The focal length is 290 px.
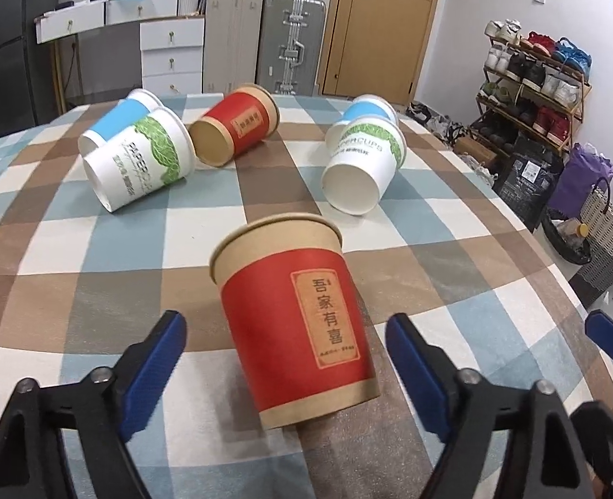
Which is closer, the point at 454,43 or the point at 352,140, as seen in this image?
the point at 352,140

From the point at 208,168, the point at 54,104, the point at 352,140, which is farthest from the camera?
the point at 54,104

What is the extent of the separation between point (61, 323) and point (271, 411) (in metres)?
0.147

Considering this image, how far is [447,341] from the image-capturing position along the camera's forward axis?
0.594ft

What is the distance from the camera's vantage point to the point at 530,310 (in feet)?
0.700

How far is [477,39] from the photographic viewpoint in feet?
5.263

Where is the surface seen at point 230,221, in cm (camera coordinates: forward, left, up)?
(23.0, 6.1, 2.3)

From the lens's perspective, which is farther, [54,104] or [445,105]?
[445,105]

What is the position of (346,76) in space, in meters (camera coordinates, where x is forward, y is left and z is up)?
(2.133, -0.358, 1.430)

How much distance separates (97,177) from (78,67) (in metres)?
2.138

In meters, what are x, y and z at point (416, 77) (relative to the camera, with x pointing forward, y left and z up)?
(2.302, -1.074, 1.598)

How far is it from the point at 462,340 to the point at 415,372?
0.407ft

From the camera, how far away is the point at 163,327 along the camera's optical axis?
94 mm

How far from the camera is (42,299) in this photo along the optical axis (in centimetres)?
14.1

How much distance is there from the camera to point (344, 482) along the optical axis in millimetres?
111

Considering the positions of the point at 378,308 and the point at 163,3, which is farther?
the point at 163,3

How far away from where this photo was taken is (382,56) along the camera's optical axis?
2071mm

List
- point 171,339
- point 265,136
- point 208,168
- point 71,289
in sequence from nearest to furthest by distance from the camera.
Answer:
1. point 171,339
2. point 71,289
3. point 208,168
4. point 265,136

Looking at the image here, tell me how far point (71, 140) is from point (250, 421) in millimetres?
416

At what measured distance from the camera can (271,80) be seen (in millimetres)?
1493

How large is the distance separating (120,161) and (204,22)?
1.523 meters

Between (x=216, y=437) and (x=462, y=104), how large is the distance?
2608mm

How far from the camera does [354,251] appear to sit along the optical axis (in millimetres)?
229
